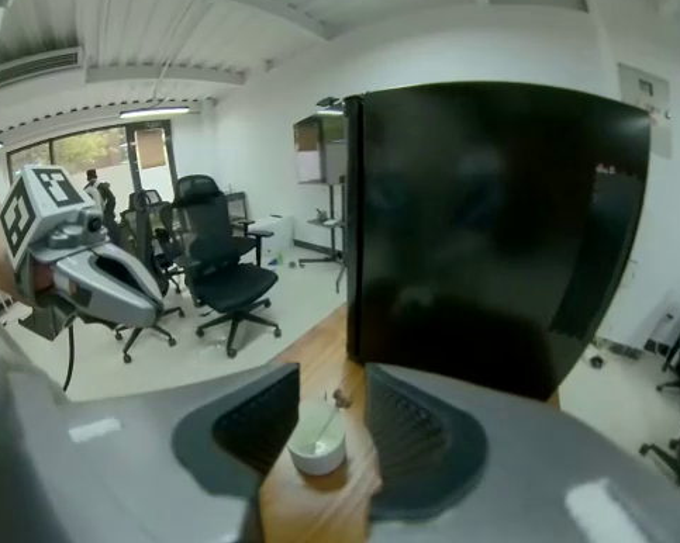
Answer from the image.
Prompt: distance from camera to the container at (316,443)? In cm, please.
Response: Estimated at 21.3 centimetres.

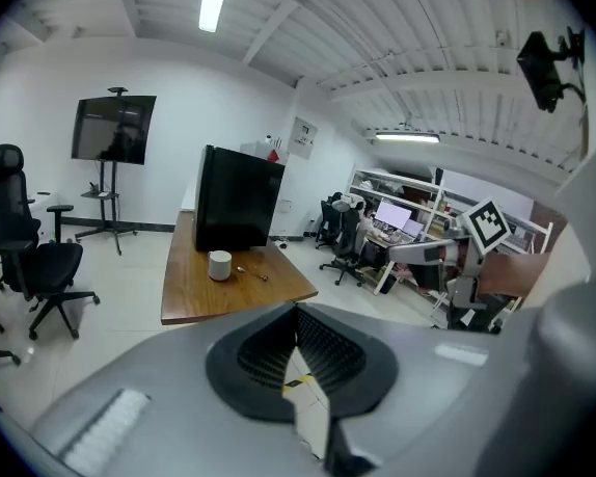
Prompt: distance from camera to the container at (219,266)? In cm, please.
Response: Estimated at 52.1 centimetres.

